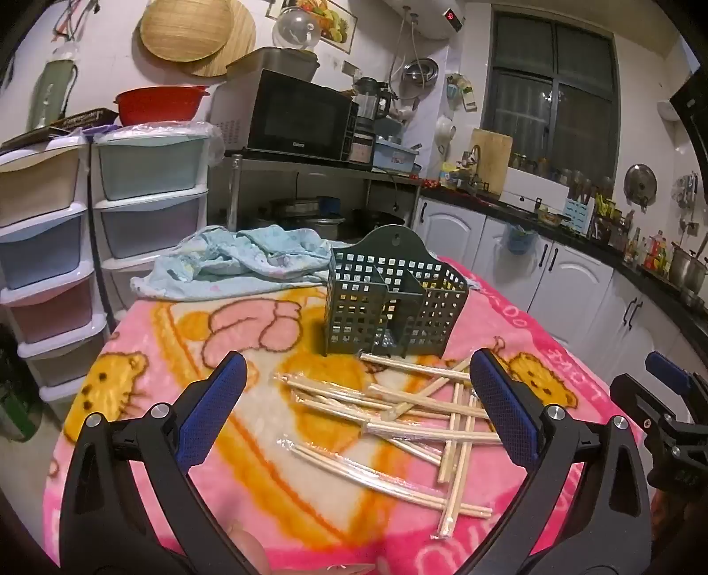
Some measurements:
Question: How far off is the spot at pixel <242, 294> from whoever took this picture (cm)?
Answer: 43.5 centimetres from the camera.

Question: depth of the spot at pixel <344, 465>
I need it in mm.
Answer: That's 203 millimetres.

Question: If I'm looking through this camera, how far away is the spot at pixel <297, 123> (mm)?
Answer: The spot at pixel <297, 123> sits about 753 millimetres away.

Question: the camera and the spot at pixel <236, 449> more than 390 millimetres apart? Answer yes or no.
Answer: No.

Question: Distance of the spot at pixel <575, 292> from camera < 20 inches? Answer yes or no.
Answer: No.

